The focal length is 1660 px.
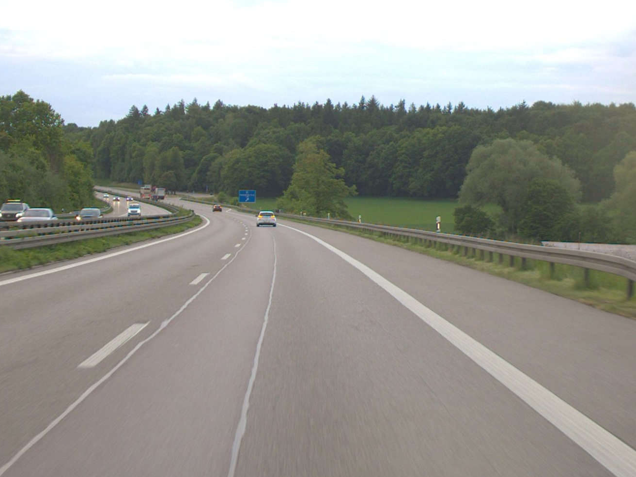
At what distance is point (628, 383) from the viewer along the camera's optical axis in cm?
1452

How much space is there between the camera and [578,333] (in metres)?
20.3

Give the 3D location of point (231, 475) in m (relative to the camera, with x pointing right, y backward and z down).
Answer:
(-0.50, -9.48, 1.35)

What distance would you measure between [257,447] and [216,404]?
2.29 meters

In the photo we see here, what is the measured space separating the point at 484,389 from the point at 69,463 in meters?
5.06

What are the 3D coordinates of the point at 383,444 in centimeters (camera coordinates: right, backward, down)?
(43, -1070, 132)

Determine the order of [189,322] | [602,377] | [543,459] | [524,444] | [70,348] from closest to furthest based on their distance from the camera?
[543,459] → [524,444] → [602,377] → [70,348] → [189,322]

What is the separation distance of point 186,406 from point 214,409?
39cm

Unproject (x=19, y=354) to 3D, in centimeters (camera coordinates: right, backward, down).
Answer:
(-303, -1688, 117)

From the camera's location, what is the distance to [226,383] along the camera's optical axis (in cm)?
1431

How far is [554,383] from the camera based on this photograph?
1452 cm

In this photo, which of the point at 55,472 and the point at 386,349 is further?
the point at 386,349

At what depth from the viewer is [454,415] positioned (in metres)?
12.2

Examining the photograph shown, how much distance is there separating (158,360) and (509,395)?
14.2 feet

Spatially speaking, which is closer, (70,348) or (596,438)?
(596,438)

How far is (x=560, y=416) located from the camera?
1227 centimetres

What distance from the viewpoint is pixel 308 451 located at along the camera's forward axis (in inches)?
408

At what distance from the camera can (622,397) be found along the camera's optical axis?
13.5 metres

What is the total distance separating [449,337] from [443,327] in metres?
1.51

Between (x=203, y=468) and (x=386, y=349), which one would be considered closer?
(x=203, y=468)

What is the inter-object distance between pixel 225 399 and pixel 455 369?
9.92 ft

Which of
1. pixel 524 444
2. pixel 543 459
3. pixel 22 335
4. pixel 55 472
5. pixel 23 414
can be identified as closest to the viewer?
pixel 55 472

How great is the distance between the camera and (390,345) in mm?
18346
